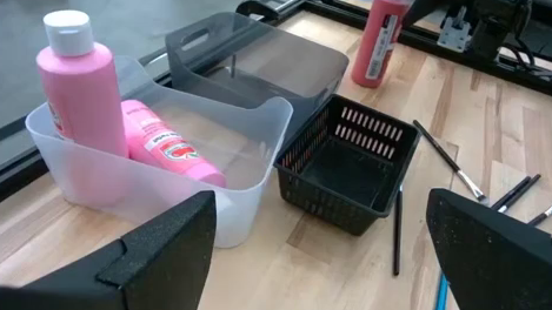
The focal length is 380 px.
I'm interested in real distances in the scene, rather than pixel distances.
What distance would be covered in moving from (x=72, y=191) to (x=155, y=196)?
3.14 inches

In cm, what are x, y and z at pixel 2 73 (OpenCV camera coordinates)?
(-143.0, -43.0, 200.7)

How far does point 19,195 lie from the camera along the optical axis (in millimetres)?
344

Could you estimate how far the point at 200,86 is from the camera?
44.7 cm

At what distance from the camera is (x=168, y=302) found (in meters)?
0.077

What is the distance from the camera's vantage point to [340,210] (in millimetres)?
340

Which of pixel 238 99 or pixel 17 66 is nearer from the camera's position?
pixel 238 99

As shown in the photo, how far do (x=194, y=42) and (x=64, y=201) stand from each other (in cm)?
24.7

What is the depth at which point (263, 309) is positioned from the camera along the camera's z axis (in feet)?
0.975

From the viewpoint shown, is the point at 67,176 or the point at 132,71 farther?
the point at 132,71

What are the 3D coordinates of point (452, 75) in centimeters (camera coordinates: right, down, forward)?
(31.7, -14.3, 66.6)

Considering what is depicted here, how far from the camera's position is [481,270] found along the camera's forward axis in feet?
0.266

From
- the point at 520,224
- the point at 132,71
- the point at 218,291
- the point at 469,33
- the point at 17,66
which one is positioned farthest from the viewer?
the point at 17,66

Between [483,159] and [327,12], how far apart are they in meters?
0.452

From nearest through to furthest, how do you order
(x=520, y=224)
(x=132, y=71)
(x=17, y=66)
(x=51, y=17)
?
(x=520, y=224) → (x=51, y=17) → (x=132, y=71) → (x=17, y=66)

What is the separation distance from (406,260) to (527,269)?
301 millimetres

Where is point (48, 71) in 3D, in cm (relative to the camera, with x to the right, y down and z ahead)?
(-15.1, -5.6, 25.4)

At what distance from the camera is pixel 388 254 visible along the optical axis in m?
0.352

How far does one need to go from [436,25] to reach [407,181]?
0.522m

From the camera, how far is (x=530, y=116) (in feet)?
1.940

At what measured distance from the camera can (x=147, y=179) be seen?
299mm

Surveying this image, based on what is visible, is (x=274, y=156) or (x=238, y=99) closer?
(x=274, y=156)

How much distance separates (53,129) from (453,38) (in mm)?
711
